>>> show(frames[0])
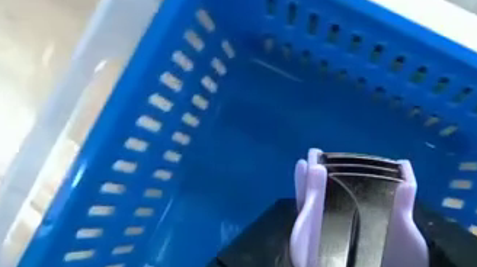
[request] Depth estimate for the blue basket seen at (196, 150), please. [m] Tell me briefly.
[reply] 0.177 meters.
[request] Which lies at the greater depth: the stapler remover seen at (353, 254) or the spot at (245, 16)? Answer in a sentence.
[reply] The spot at (245, 16) is the farther one.
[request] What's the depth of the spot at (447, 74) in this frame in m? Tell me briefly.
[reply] About 0.124 meters from the camera.
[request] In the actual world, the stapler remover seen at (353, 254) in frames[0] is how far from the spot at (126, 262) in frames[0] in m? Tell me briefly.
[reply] Roughly 0.097 meters.
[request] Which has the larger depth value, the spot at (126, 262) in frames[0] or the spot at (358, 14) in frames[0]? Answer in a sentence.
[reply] The spot at (126, 262) in frames[0], it's more distant.
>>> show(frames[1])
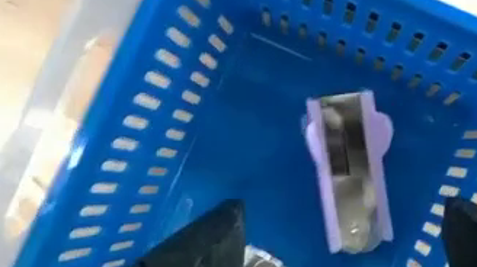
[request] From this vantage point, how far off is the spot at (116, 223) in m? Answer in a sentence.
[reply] That's 0.157 meters.
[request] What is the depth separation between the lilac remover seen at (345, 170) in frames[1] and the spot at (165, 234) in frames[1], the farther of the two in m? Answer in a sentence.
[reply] Depth difference is 0.031 meters.
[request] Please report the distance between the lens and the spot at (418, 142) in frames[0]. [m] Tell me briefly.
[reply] 0.164 meters.
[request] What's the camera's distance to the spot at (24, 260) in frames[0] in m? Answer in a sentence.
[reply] It's about 0.125 meters away.
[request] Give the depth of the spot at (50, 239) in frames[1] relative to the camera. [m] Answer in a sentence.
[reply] I'd estimate 0.131 meters.
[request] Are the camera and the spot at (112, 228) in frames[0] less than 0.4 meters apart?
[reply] yes
